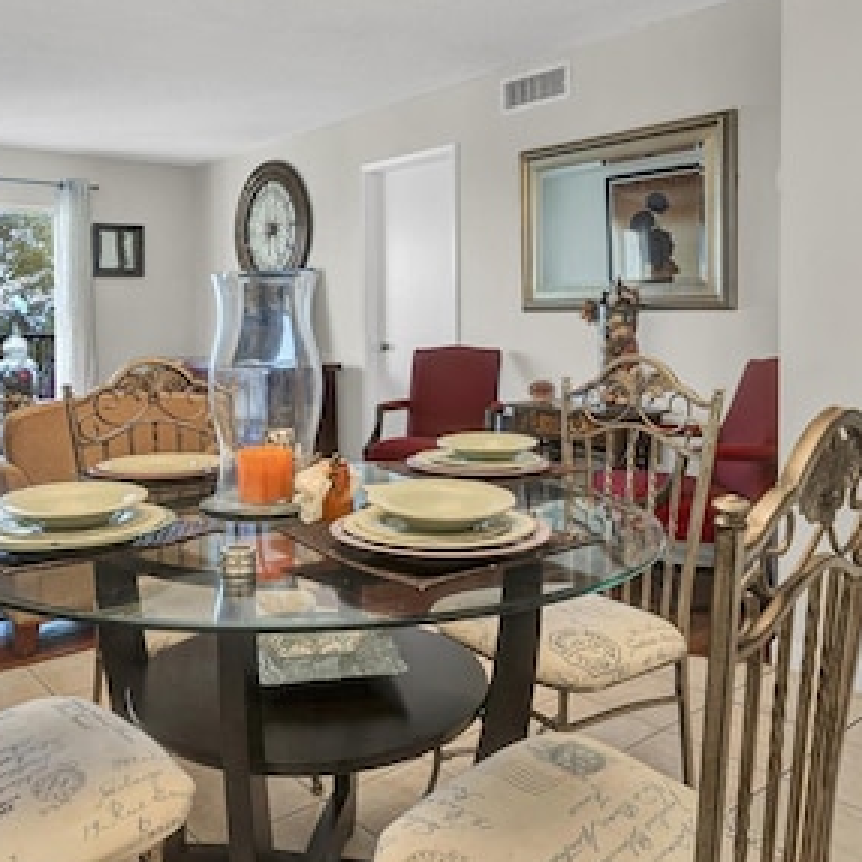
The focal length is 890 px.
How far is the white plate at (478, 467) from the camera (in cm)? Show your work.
Edge pixels: (405, 463), (552, 467)
True size ~ 32.5 cm
Size in pixels = sqrt((552 - 405)**2 + (467 - 463)**2) = 147 px
Depth = focal length * true size / size in pixels = 890 * 32.5 / 147 = 196.8 cm
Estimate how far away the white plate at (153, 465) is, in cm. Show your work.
Edge pixels: (88, 471), (219, 465)
True size ~ 28.7 cm
Size in pixels = sqrt((219 - 88)**2 + (471 - 465)**2) = 131 px
Depth = focal length * true size / size in pixels = 890 * 28.7 / 131 = 195.0 cm
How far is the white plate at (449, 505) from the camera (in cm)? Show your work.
Edge pixels: (368, 505), (515, 505)
True size ~ 24.0 cm
Size in pixels = 515 - 368 = 147 px
Depth = focal length * true size / size in pixels = 890 * 24.0 / 147 = 145.3 cm
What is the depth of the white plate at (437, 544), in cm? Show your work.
Edge pixels: (329, 533), (548, 538)
True size ~ 32.7 cm
Size in pixels = sqrt((548 - 329)**2 + (538 - 533)**2) = 219 px
Depth = focal length * true size / size in pixels = 890 * 32.7 / 219 = 132.9 cm
